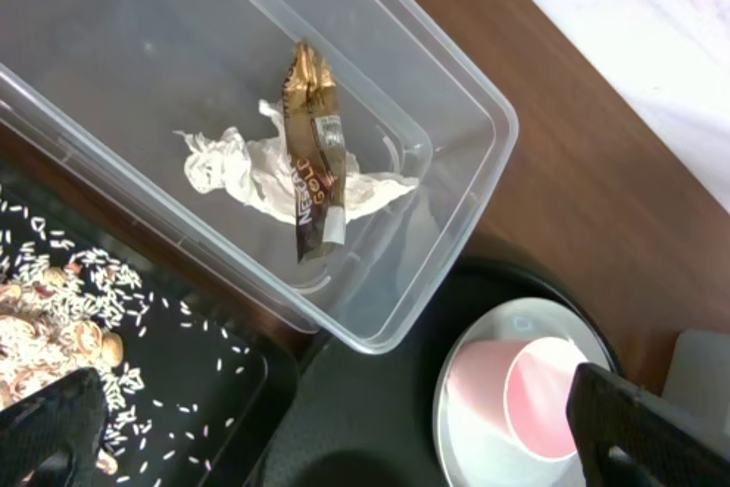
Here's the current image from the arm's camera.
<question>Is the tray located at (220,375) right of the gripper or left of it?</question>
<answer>I'd say left.</answer>
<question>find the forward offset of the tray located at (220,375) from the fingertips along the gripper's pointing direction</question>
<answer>Roughly 16.5cm ahead of the tips.</answer>
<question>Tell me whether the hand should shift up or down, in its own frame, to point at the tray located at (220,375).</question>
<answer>Shift down.</answer>
